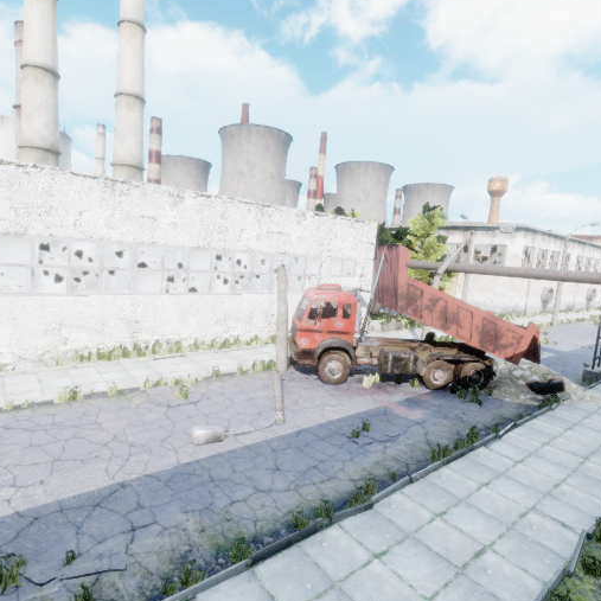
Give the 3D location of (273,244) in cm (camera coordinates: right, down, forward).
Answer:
(-166, -332, 2242)

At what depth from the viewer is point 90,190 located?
1587 centimetres

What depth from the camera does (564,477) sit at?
400 inches

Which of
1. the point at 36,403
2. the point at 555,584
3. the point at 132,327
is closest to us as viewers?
the point at 555,584

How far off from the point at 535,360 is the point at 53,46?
39.7 meters

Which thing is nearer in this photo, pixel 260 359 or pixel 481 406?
pixel 481 406

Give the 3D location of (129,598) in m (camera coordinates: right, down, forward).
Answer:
(-2.52, 4.37, 5.53)

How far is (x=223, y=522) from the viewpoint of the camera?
7266 millimetres

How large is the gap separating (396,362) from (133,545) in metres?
11.3

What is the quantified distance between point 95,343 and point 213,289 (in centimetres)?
1144

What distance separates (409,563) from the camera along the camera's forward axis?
6.75 metres

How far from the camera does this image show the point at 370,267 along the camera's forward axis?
2831 centimetres

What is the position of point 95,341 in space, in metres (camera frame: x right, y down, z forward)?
(-9.34, 1.88, 16.87)

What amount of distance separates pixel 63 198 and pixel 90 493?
12498 mm

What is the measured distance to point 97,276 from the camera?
32863 mm

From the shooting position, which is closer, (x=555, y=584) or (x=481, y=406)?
(x=555, y=584)

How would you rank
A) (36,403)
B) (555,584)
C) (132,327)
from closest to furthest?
(555,584)
(36,403)
(132,327)

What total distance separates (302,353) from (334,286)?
317 centimetres

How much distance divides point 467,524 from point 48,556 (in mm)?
7735

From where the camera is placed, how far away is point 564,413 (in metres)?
14.8

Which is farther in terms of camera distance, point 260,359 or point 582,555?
point 260,359

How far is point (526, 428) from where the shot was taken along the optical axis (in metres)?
13.0

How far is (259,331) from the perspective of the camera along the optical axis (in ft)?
74.3
